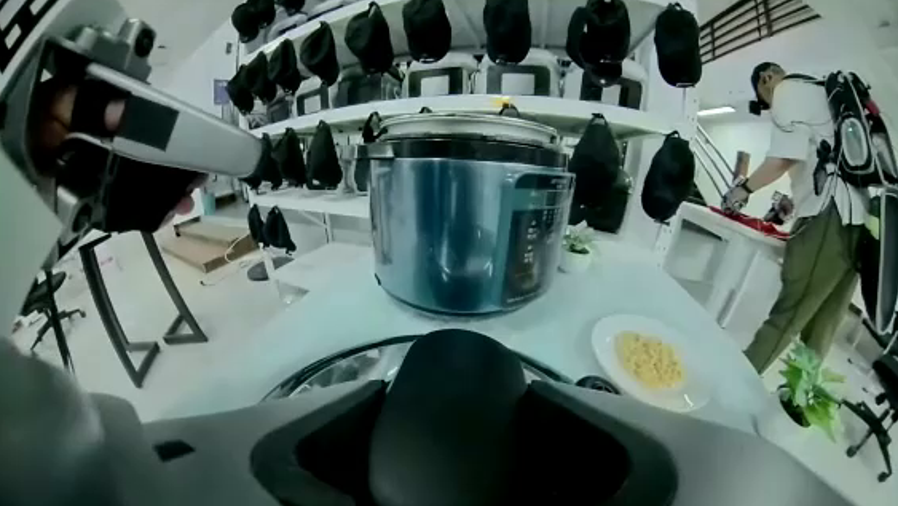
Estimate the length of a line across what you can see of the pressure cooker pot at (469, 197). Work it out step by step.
Real span ≈ 18.7 cm
Opposite edges: (468, 115), (468, 313)
Span in the image = 313 - 115 = 198 px
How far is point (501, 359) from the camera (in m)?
0.11
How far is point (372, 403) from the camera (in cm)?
9.2
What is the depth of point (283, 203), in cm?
106.6
